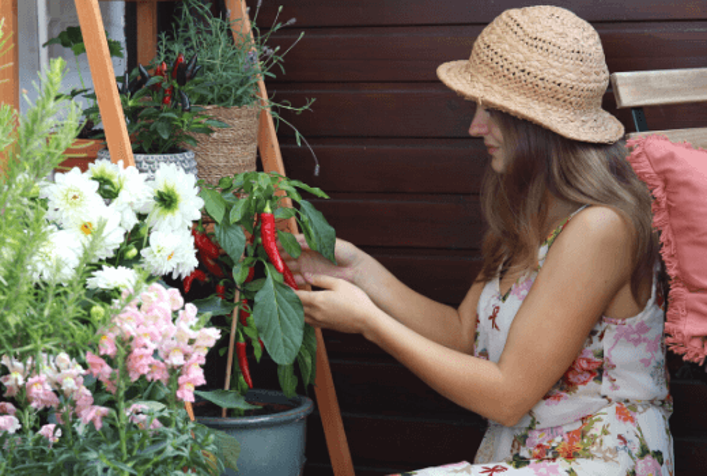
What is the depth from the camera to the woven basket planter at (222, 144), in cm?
245.9
